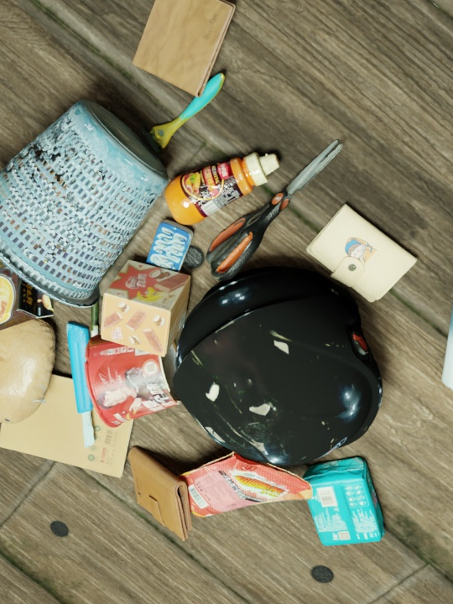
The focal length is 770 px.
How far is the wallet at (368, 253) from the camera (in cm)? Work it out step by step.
Opposite edges: (323, 227), (395, 283)
Actual size across the view: about 11.8 cm
Size in pixels = sqrt((395 - 323)^2 + (283 - 227)^2) = 91 px
Depth = focal length * actual size / size in pixels = 770 * 11.8 / 91 = 99.8 cm
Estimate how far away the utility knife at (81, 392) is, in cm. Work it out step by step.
Opposite edges: (78, 323), (84, 447)
Actual size across the view: about 19.1 cm
Size in pixels = sqrt((84 - 78)^2 + (447 - 323)^2) = 124 px
Depth = focal length * actual size / size in pixels = 770 * 19.1 / 124 = 118.6 cm
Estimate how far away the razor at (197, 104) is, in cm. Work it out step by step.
Opposite edges: (223, 72), (151, 145)
Actual size across the view: about 13.0 cm
Size in pixels = sqrt((223 - 151)^2 + (145 - 72)^2) = 103 px
Depth = focal length * actual size / size in pixels = 770 * 13.0 / 103 = 97.2 cm
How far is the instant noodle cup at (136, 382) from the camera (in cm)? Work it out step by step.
Opposite edges: (97, 336), (127, 420)
Actual size across the view: about 12.8 cm
Size in pixels = sqrt((127 - 97)^2 + (420 - 336)^2) = 89 px
Depth = focal length * actual size / size in pixels = 770 * 12.8 / 89 = 110.7 cm
